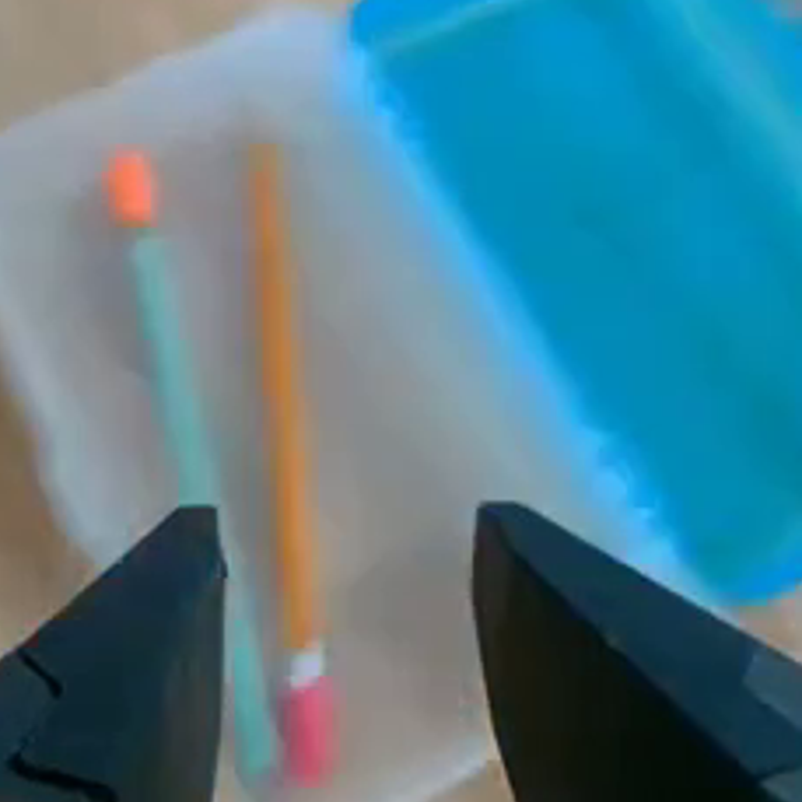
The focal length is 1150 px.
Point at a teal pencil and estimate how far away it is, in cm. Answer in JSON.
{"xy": [131, 180], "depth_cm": 36.2}
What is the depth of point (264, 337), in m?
0.347
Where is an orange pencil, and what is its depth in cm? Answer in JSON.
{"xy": [309, 705], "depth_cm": 31.5}
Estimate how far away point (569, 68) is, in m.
0.384
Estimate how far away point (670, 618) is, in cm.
8.0
